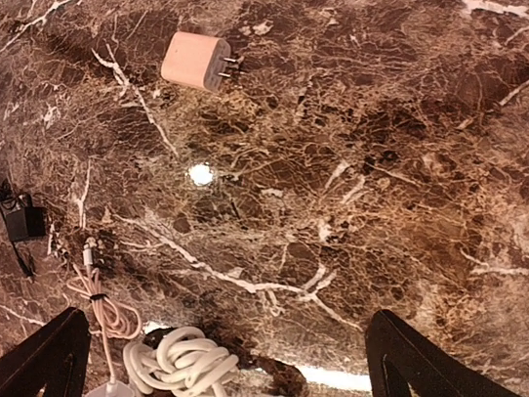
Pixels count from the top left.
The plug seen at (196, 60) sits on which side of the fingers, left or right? left
